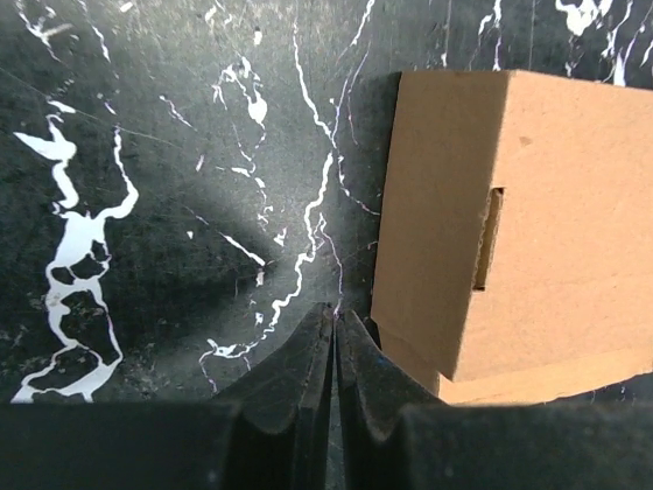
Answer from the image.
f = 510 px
How far back from the lens is the surface at [528, 284]? Use a full sentence. In this image, the depth of the surface at [528, 284] is roughly 15.0 cm.
Give me the depth of the surface at [470, 203]. Use a full sentence. From where the picture was taken, the surface at [470, 203] is about 14.0 cm away.
Is the camera more than 6 cm away from the surface at [130, 176]? Answer yes or no. Yes
Depth-wise, which is further back, the surface at [146, 113] or the surface at [539, 357]? Use a full sentence. Given the surface at [146, 113] and the surface at [539, 357], the farther one from the lens is the surface at [539, 357].
Pick the nearer of the surface at [644, 169] and the surface at [43, 79]. Use a full sentence. Measured from the camera, the closer of the surface at [644, 169] and the surface at [43, 79] is the surface at [43, 79].
